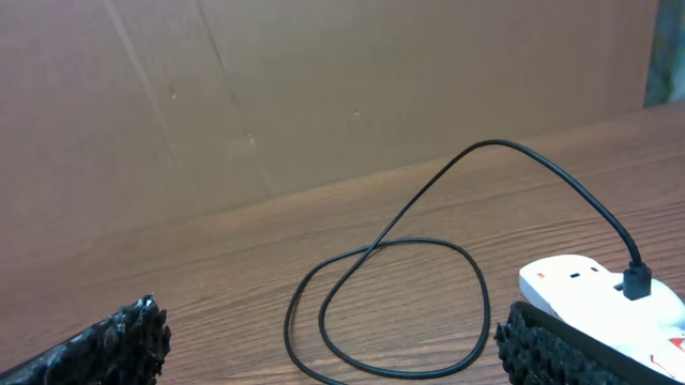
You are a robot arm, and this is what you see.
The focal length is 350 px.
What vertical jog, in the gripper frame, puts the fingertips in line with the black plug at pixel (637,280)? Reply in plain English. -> For the arm to point straight at the black plug at pixel (637,280), its up/down shift in the gripper's own frame is 0.066 meters down.
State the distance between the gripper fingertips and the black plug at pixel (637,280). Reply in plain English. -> Distance from the claw tips to the black plug at pixel (637,280) is estimated at 0.216 meters.
